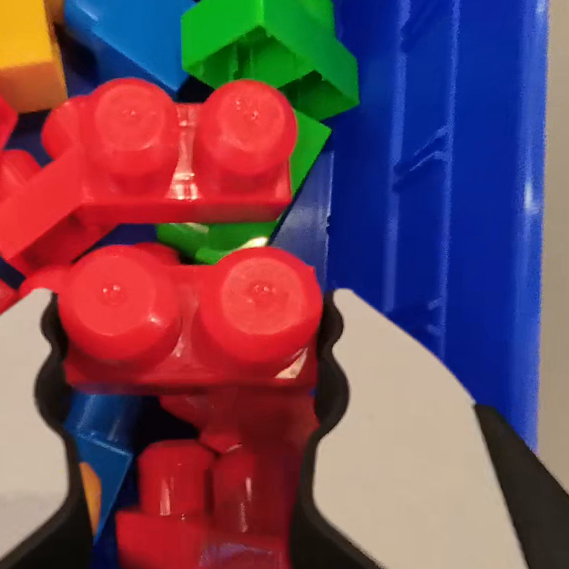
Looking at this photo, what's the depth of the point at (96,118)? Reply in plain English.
The camera is 0.134m from the point at (96,118).
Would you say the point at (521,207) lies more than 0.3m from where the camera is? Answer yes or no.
no
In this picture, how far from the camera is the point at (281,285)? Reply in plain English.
Roughly 0.114m from the viewpoint.
